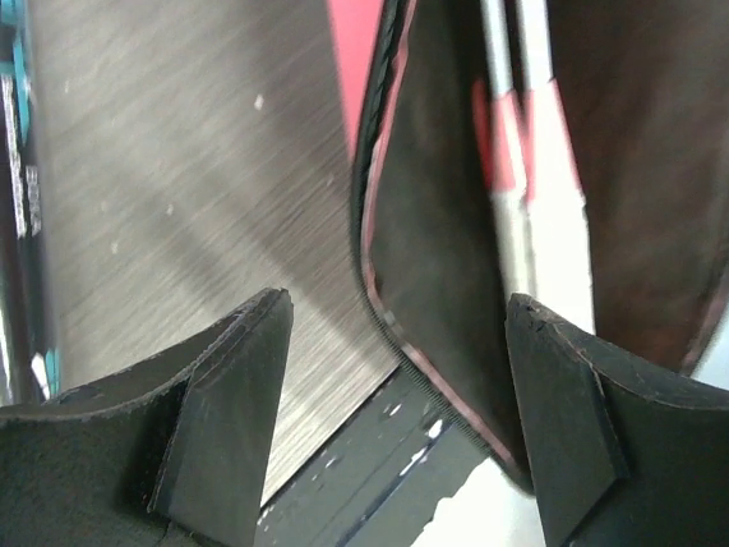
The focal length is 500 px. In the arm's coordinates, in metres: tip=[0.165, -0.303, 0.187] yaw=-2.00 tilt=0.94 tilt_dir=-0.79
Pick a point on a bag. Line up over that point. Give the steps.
Bag: pixel (673, 28)
Spot straight below the gripper: (278, 267)
Error right in the image ≈ 0.100 m
Error up in the image ≈ 0.093 m
Image right, in the arm's axes = (cos(yaw), sin(yaw)) = (cos(-2.00), sin(-2.00)) = (-0.416, -0.909)
Image up, in the arm's axes = (-sin(yaw), cos(yaw)) = (0.909, -0.416)
Move = error right × image right + error up × image up = 0.100 × (-0.416, -0.909) + 0.093 × (0.909, -0.416) = (0.043, -0.130) m
New position = tip + move = (0.165, -0.303) + (0.043, -0.130) = (0.208, -0.433) m
Length of the move = √(0.043² + (-0.130)²) = 0.137 m
Lined up before the move (within 0.02 m)? 0.137 ≥ 0.02, so no
